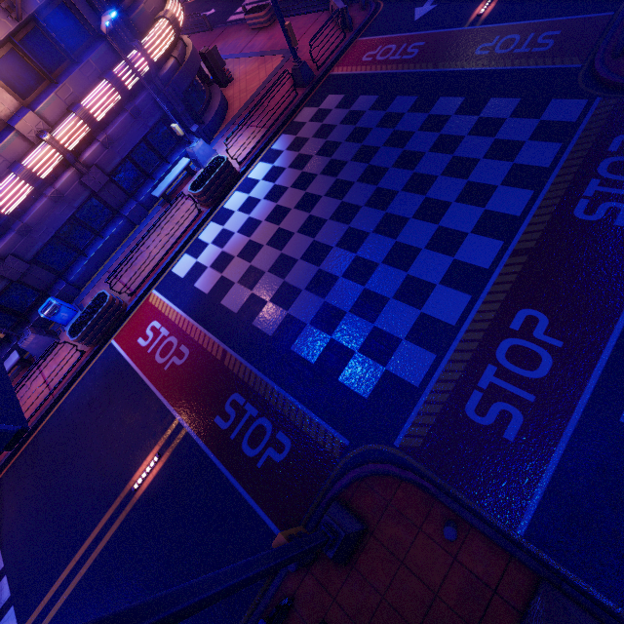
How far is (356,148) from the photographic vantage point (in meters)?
12.3

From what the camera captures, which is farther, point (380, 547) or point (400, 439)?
point (400, 439)

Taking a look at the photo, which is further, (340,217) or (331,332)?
(340,217)

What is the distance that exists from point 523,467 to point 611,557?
1635 mm

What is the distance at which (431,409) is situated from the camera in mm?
7227

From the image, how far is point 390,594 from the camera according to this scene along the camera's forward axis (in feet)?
19.5

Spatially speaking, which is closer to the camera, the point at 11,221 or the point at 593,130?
the point at 593,130

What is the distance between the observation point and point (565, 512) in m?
5.66

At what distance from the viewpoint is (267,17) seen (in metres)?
20.5

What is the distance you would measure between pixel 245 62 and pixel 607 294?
22743 mm

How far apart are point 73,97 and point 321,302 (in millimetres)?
12907

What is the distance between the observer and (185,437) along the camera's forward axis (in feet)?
31.0

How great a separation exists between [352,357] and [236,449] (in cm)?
411

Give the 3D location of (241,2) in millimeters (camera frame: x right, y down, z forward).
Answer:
(-5926, -25952, 26156)

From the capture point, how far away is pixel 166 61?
47.1ft

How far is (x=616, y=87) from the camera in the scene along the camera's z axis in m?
9.04

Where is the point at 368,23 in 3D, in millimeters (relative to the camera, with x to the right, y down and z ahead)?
(2937, -15092, 16344)

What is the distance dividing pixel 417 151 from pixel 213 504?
12739 mm

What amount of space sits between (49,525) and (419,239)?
14.7 metres

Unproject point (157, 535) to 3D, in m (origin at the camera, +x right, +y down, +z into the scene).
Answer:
(-4.16, 6.03, 8.41)

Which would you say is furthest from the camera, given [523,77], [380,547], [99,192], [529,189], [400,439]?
[99,192]

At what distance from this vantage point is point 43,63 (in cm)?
1183

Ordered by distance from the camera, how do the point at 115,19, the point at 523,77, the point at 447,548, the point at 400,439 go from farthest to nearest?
the point at 115,19 → the point at 523,77 → the point at 400,439 → the point at 447,548
